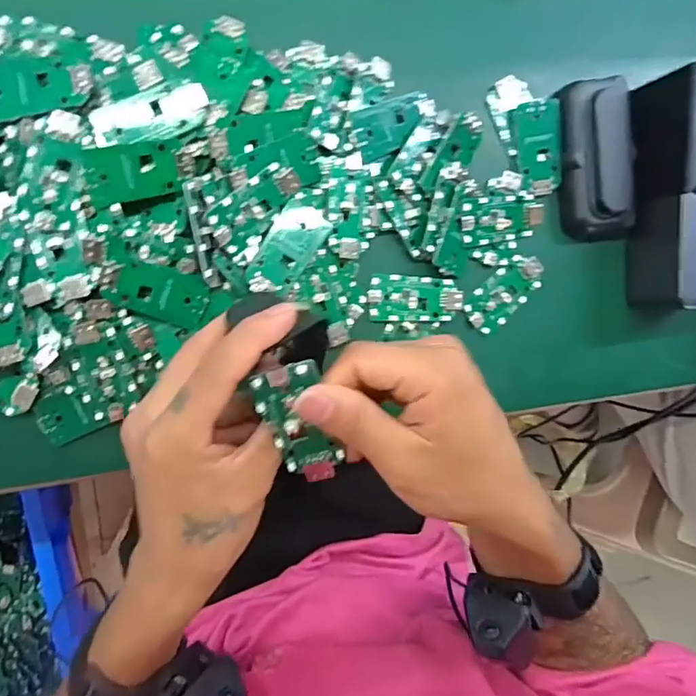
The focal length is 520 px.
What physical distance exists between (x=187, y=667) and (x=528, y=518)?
0.20 metres

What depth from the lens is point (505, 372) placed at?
393 mm

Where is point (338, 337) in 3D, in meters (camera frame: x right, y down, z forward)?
(-0.008, -0.007, 0.354)

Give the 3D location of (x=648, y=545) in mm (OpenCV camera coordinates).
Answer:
(396, 263, 736)

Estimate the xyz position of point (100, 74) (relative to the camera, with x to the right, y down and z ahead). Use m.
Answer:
(-0.143, -0.157, 0.291)

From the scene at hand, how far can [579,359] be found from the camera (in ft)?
1.36

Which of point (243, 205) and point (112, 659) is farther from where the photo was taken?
point (243, 205)

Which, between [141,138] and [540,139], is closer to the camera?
[141,138]

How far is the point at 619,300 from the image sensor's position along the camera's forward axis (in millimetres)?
419

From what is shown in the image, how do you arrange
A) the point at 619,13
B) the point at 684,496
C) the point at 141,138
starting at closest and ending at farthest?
the point at 141,138 < the point at 619,13 < the point at 684,496

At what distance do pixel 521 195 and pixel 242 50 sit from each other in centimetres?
21.0

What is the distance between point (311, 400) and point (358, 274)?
157 millimetres

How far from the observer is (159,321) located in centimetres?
31.4

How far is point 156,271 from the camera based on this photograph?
0.31 metres

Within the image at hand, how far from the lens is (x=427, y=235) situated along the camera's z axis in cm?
36.1

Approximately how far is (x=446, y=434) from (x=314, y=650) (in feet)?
0.81

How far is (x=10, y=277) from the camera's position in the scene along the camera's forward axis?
0.921 ft

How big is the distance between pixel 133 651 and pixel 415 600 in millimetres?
240

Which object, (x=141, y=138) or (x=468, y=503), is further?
(x=141, y=138)

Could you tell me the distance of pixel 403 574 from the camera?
43.9 centimetres

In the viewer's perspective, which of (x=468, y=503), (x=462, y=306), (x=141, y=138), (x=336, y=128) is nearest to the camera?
(x=468, y=503)

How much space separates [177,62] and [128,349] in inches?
6.83

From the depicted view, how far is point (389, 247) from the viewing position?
364 millimetres
